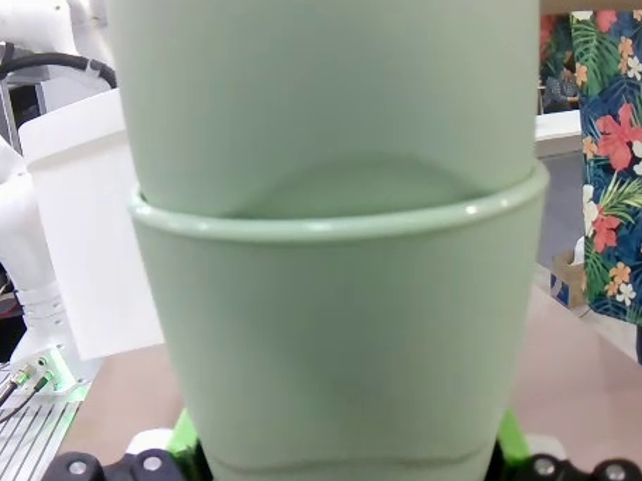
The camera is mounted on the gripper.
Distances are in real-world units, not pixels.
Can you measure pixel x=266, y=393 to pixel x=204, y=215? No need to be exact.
~3 centimeters

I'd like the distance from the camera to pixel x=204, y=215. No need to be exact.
Estimated at 7 centimeters.

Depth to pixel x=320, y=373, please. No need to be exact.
The depth is 7 centimeters.

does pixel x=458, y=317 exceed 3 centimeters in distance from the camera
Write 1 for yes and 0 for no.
1

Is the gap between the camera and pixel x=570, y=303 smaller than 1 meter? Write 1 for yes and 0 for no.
0

